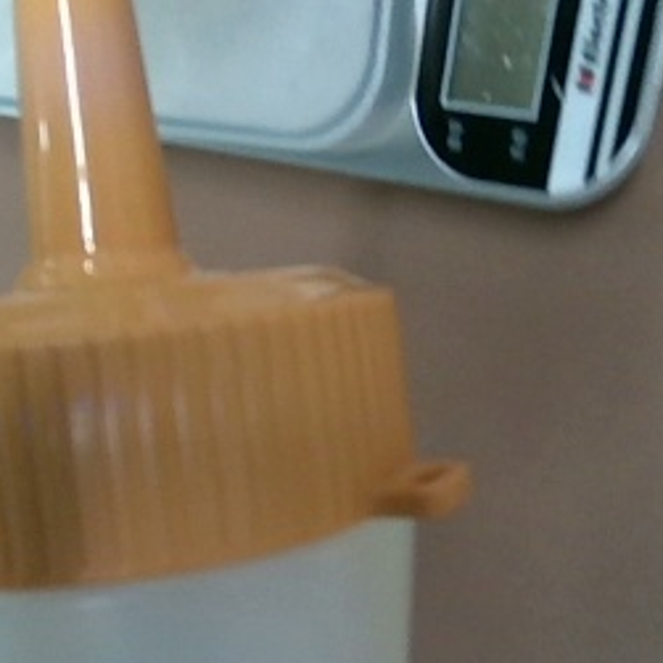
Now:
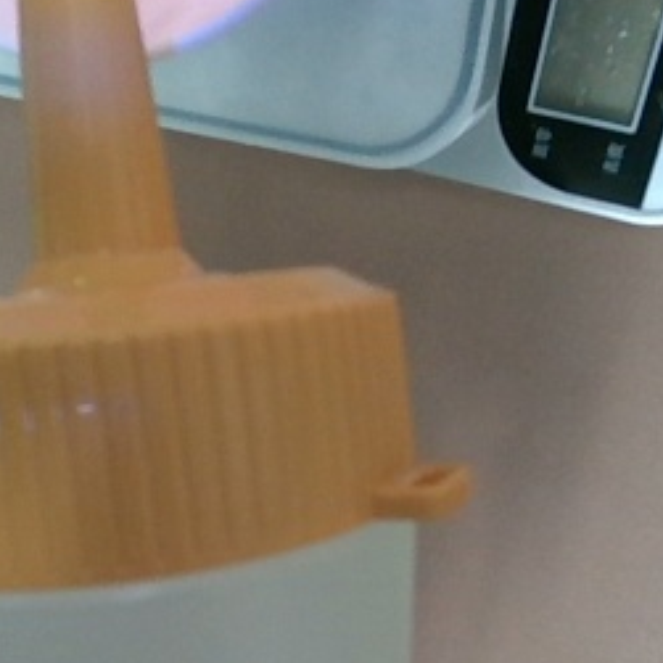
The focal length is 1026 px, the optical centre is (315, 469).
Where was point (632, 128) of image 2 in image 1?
[533, 116]
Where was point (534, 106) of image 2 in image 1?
[446, 101]
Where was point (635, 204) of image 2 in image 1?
[541, 186]
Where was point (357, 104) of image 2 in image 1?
[286, 95]
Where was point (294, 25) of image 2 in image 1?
[234, 28]
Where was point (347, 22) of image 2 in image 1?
[276, 21]
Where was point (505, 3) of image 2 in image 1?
[411, 2]
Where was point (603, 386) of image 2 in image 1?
[546, 412]
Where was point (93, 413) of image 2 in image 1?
moved
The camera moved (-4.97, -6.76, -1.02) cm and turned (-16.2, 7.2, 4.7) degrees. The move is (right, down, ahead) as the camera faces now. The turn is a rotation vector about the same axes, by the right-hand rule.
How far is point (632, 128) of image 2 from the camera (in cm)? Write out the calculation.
Same point in image 1: (533, 116)
Lens distortion: small
With the camera's turn undone = (533, 116) rotated by (16.2, -7.2, -4.7) degrees = (377, -258)
Shift in y = -258 − 128 = -386 px
Pixels from centre = -258 − 469 = -727 px
Depth = (focal length × move down − pixels from centre × move ahead) ÷ shift = (1026 × (-6.76) − (-727) × (-1.02)) ÷ (-386) = (-6935.76 − 741.54) ÷ (-386) = -7677.3 ÷ (-386) = 19.9 cm
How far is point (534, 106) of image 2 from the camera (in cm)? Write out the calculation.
Same point in image 1: (446, 101)
Lens distortion: small
With the camera's turn undone = (446, 101) rotated by (16.2, -7.2, -4.7) degrees = (278, -276)
Shift in y = -276 − 106 = -382 px
Pixels from centre = -276 − 469 = -745 px
Depth = (focal length × move down − pixels from centre × move ahead) ÷ shift = (1026 × (-6.76) − (-745) × (-1.02)) ÷ (-382) = (-6935.76 − 759.9) ÷ (-382) = -7695.66 ÷ (-382) = 20.1 cm
